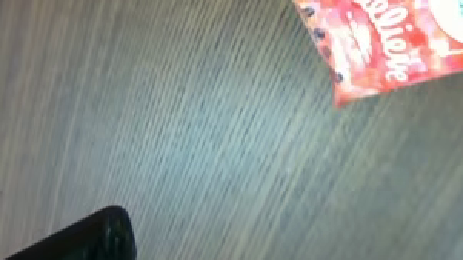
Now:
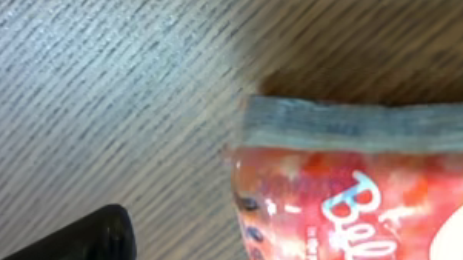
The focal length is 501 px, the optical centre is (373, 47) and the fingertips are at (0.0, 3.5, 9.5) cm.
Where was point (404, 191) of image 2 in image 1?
out of view
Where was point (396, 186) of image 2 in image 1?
out of view
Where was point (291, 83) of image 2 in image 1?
out of view
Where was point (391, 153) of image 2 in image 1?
out of view
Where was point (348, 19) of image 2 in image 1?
out of view
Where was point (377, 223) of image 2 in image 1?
out of view
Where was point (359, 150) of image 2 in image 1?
out of view
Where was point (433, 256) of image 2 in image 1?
[433, 11]
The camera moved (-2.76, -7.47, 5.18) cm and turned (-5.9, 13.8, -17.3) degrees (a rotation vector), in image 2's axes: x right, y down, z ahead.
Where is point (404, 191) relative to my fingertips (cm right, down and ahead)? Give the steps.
In image 1: out of view, so can't triangulate
Depth ≈ 10.4 cm
Right of the camera = (x - centre x) * depth / focal length = (404 - 373) * 10.4 / 501 = 0.6 cm
Down from the camera = (y - centre y) * depth / focal length = (191 - 47) * 10.4 / 501 = 3.0 cm
From the fingertips = (right, down, depth) - fingertips = (0.6, 3.0, 10.4) - (0.0, 3.5, 9.5) = (0.6, -0.5, 0.9) cm
Would the fingertips close on that exact spot? maybe
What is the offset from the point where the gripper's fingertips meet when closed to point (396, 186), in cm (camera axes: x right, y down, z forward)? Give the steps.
In image 1: out of view, so can't triangulate
Depth ≈ 10.4 cm
Right of the camera = (x - centre x) * depth / focal length = (396 - 373) * 10.4 / 501 = 0.5 cm
Down from the camera = (y - centre y) * depth / focal length = (186 - 47) * 10.4 / 501 = 2.9 cm
From the fingertips = (right, down, depth) - fingertips = (0.5, 2.9, 10.4) - (0.0, 3.5, 9.5) = (0.5, -0.6, 0.9) cm
Would the fingertips close on that exact spot? maybe
